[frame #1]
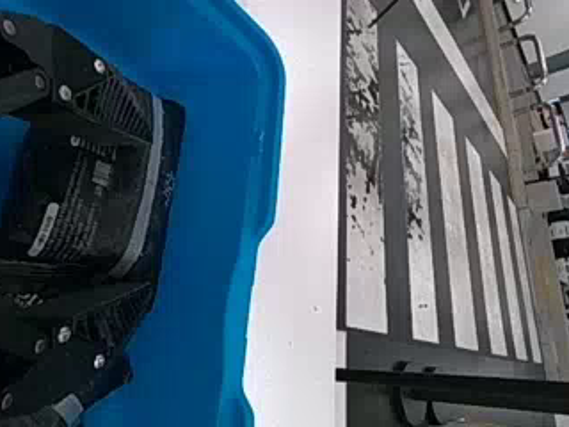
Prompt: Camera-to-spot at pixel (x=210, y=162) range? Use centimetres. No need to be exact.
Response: 22

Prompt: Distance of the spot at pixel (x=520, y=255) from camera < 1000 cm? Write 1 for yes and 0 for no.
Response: 1

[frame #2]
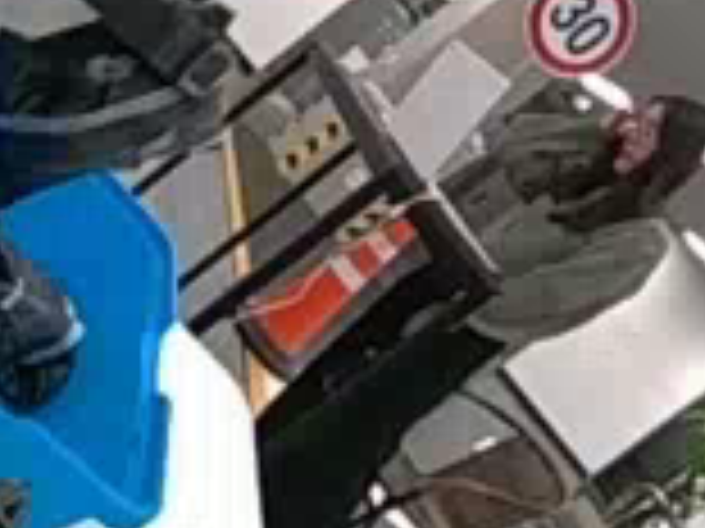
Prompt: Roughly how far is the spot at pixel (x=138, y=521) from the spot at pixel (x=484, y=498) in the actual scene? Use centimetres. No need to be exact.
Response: 233

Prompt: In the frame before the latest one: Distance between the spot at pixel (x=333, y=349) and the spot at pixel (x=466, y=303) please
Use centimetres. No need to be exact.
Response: 311

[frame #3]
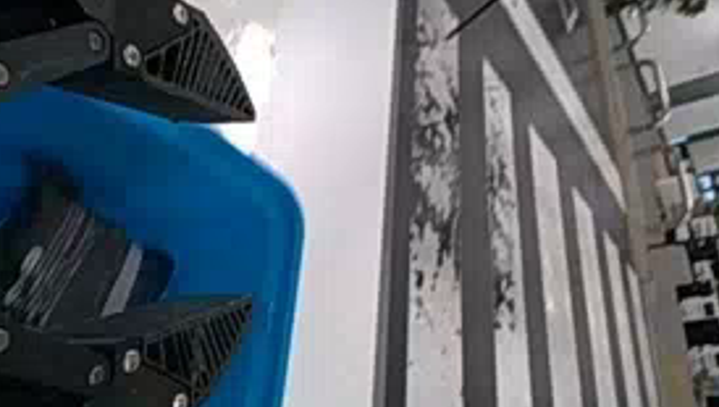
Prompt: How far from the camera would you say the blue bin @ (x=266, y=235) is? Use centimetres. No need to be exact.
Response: 31

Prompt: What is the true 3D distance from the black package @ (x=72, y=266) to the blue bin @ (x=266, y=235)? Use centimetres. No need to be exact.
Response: 9

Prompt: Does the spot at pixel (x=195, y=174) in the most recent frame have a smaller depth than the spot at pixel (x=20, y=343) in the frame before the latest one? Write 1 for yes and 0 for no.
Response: 1

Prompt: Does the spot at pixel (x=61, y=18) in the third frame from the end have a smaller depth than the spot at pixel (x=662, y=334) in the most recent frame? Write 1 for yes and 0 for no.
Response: 1

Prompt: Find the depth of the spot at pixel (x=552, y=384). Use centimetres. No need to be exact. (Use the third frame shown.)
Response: 293

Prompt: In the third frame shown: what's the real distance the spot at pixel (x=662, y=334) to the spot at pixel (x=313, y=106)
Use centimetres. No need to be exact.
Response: 644

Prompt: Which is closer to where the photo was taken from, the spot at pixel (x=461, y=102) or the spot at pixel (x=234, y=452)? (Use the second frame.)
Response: spot at pixel (x=234, y=452)

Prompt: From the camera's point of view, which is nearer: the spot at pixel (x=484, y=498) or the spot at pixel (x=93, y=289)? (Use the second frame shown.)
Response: spot at pixel (x=93, y=289)

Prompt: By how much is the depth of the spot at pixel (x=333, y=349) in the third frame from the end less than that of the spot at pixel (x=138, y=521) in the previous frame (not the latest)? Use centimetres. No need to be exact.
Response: 6

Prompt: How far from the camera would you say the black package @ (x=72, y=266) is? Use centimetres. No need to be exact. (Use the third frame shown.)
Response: 27

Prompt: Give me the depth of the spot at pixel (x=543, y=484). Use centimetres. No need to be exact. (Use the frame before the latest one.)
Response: 270

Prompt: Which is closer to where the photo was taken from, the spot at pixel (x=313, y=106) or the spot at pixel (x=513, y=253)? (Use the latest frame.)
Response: spot at pixel (x=313, y=106)

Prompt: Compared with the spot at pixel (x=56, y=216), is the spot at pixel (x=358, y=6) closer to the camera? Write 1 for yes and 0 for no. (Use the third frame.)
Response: 0

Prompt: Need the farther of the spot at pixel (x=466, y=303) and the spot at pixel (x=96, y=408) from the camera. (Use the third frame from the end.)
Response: spot at pixel (x=466, y=303)

